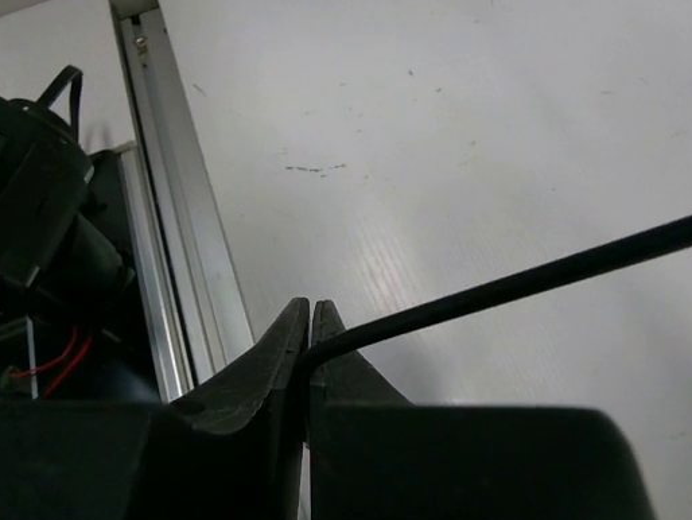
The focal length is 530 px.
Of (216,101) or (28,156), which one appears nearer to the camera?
(28,156)

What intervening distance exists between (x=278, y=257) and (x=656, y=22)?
12.42 inches

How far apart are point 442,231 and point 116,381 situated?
21.0 centimetres

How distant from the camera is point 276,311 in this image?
312 mm

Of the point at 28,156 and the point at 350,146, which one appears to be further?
the point at 350,146

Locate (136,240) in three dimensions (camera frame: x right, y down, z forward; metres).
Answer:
(-0.137, -0.013, 0.341)

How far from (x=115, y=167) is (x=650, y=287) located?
1.140 feet

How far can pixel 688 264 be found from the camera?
11.66 inches

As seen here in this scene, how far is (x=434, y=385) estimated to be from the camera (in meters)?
0.285

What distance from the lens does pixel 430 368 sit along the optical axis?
0.289 metres

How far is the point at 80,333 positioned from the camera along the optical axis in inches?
12.33

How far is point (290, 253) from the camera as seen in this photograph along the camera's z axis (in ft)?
1.076

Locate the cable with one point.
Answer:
(563, 268)

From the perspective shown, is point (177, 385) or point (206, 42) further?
point (206, 42)

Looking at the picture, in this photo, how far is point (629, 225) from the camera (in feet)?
1.020

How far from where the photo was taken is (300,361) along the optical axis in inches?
3.83

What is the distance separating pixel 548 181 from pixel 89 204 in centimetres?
30.1

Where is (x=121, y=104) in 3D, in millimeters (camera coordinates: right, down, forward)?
(-169, -117, 389)
